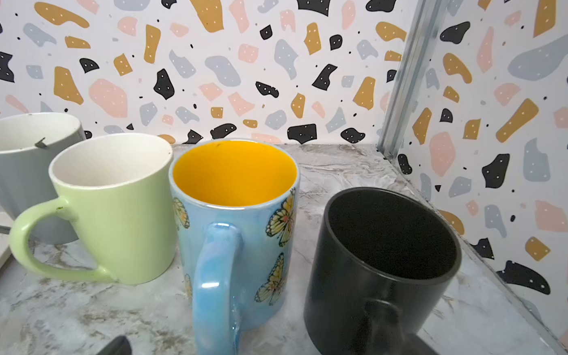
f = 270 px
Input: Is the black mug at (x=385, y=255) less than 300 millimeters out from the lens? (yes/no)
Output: yes
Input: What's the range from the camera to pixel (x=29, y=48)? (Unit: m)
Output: approximately 0.387 meters
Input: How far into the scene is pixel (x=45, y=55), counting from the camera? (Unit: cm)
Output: approximately 39.4 centimeters
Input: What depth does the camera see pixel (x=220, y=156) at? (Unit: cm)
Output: approximately 20.6 centimeters
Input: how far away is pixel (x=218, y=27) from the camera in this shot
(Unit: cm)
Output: approximately 41.4 centimeters
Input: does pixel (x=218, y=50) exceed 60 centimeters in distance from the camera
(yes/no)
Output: no
